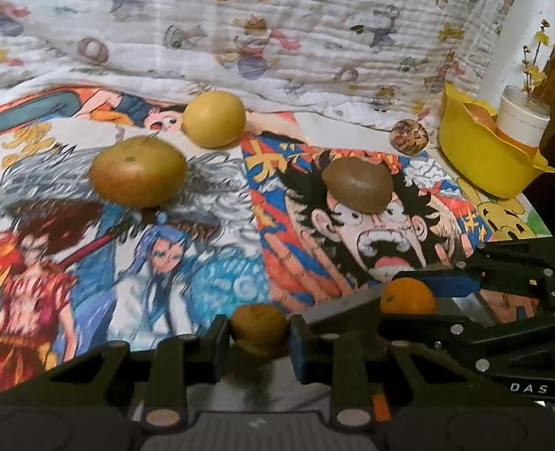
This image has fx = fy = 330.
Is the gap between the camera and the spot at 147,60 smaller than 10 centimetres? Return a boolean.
False
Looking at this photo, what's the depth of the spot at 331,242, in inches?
Looks like 10.5 inches.
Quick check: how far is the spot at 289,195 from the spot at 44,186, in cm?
I get 21.5 centimetres.
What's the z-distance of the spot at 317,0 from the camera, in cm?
Around 30.9 centimetres.
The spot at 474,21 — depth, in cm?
It's roughly 36.1 centimetres from the lens.
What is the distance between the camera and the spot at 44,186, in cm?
It's 21.6 centimetres away.
